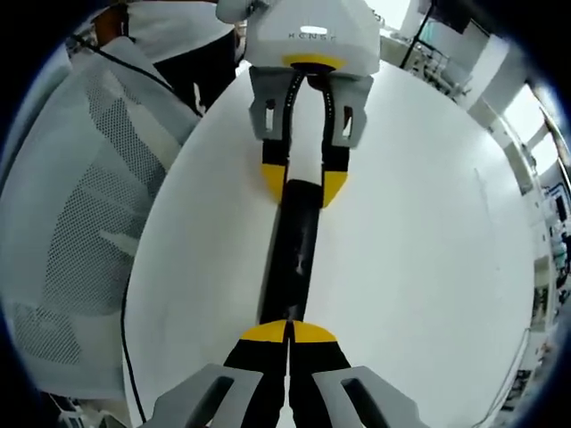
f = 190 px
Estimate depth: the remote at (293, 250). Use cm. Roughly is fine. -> 17 cm.
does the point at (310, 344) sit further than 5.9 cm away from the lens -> Yes.
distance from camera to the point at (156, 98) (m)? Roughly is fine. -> 0.16 m.
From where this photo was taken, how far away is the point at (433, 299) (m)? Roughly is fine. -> 0.18 m.
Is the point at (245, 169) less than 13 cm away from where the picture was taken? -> No.
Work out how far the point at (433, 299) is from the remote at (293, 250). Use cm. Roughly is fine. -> 19 cm.
